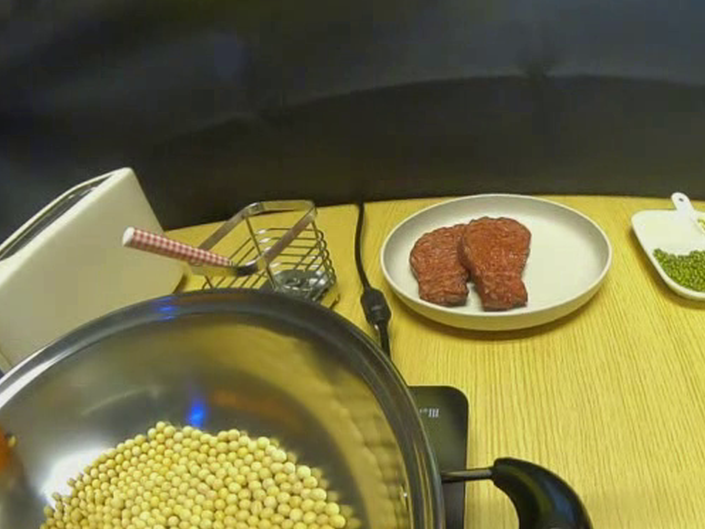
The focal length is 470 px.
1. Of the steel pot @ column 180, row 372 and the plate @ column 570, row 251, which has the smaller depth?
The steel pot, I think.
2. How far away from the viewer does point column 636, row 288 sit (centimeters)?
Roughly 33.2cm.
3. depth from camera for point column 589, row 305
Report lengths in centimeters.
Point column 589, row 305 sits about 32.8cm away.
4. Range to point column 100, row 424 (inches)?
About 8.5in from the camera.
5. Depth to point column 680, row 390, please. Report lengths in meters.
Point column 680, row 390 sits about 0.232m away.
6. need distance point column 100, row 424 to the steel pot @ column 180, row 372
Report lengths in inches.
My estimate is 2.6in.
